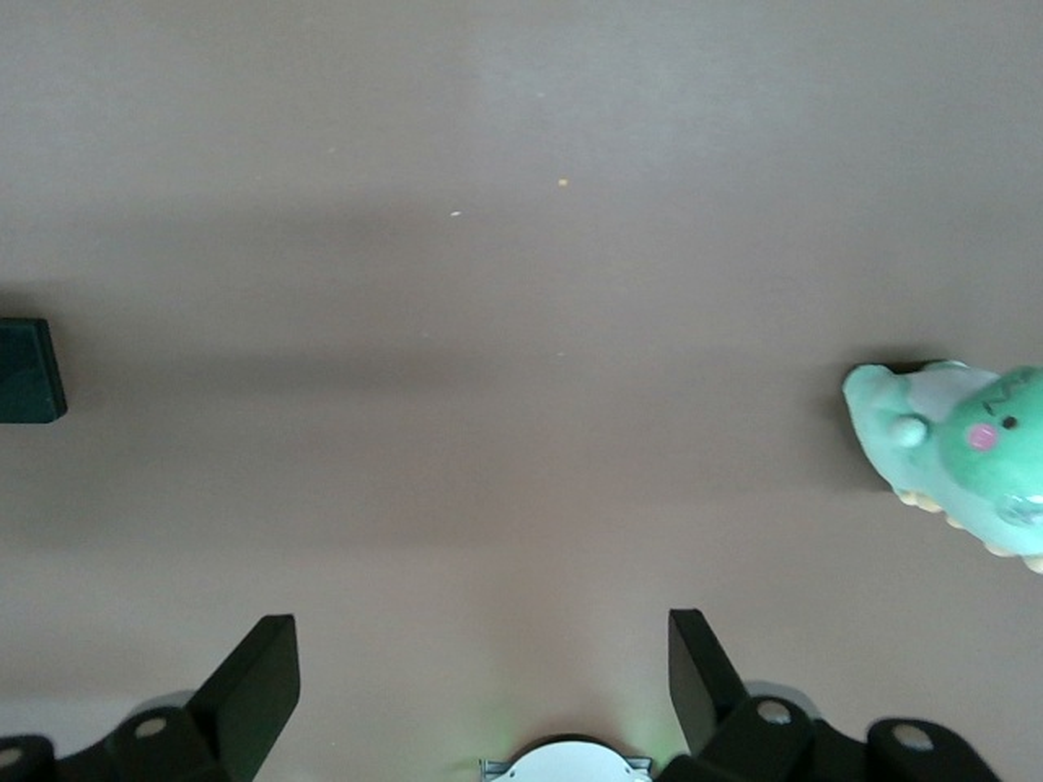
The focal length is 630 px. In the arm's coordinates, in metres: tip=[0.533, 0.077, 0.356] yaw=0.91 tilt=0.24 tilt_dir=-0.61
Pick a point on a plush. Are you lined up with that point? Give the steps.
Plush: at (950, 430)
Where the gripper would land: (500, 310)
Offset right in the picture ≈ 0.303 m
Offset up in the picture ≈ -0.061 m
Picture right, in the arm's axes = (cos(yaw), sin(yaw)) = (cos(0.91), sin(0.91)) = (0.614, 0.790)
Picture up, in the arm's axes = (-sin(yaw), cos(yaw)) = (-0.790, 0.614)
Move = offset right · picture right + offset up · picture up = 0.303 · (0.614, 0.790) + (-0.061) · (-0.790, 0.614) = (0.234, 0.202) m
New position = tip + move = (0.533, 0.077) + (0.234, 0.202) = (0.767, 0.279) m
Distance to move = √(0.234² + 0.202²) = 0.309 m
Lined up (within 0.02 m)? 0.309 ≥ 0.02, so no
